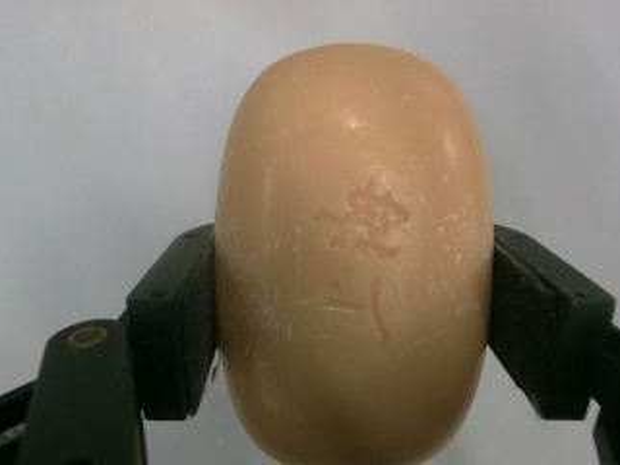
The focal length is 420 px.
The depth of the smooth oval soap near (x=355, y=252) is 7.5 centimeters.
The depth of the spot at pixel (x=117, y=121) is 14.3 centimeters.
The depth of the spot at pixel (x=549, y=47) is 14.7 centimeters.
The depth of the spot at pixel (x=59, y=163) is 14.2 centimeters.
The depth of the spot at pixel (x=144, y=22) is 14.5 centimeters.
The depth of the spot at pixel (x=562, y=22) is 14.8 centimeters.
